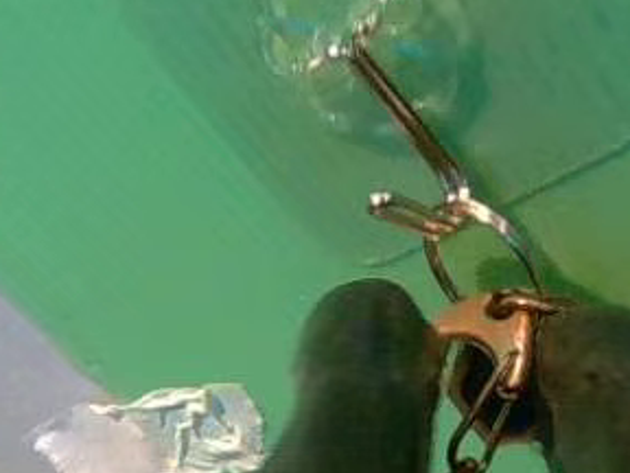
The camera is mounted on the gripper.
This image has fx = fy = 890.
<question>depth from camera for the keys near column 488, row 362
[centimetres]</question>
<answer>11.6 centimetres</answer>
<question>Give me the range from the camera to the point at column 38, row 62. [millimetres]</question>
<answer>134 millimetres</answer>
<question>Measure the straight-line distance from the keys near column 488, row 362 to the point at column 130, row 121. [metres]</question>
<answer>0.062 metres</answer>
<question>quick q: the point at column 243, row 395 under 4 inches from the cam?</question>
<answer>nope</answer>
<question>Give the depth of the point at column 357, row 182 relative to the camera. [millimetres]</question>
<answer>121 millimetres</answer>
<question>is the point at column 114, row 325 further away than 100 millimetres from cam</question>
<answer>yep</answer>
